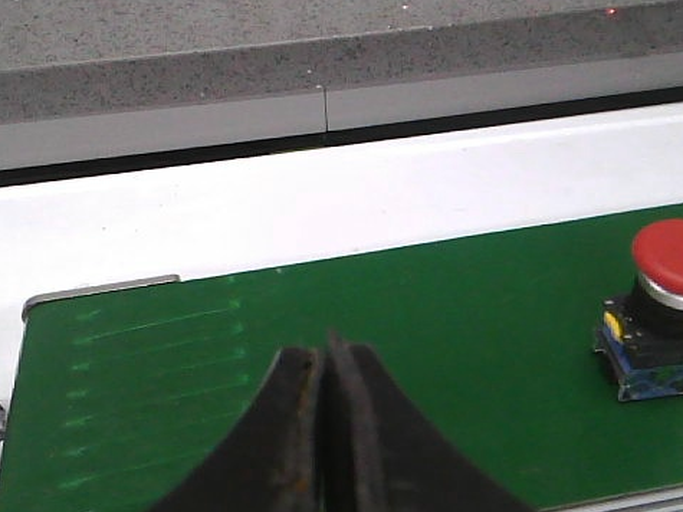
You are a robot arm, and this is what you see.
Query: What's the distance to the spot at (17,256) from the camera position?
a. 48 centimetres
b. 13 centimetres
c. 25 centimetres
Result: a
Query: Camera distance of the spot at (417,38)?
a. 85 centimetres
b. 50 centimetres
Result: b
Query: Work out how far the spot at (377,212) is from the camera's viewpoint.
a. 50 centimetres
b. 33 centimetres
c. 76 centimetres
d. 116 centimetres
Result: a
Query: Give the depth of the spot at (122,225) relative to the camera.
a. 167 centimetres
b. 74 centimetres
c. 112 centimetres
d. 50 centimetres
Result: d
Query: Find the depth of the spot at (76,354).
a. 55 centimetres
b. 89 centimetres
c. 33 centimetres
Result: c
Query: what depth is the spot at (26,427) at
a. 18 centimetres
b. 31 centimetres
Result: b
Query: Give me the range from the camera to the spot at (570,368).
a. 69 centimetres
b. 32 centimetres
Result: b
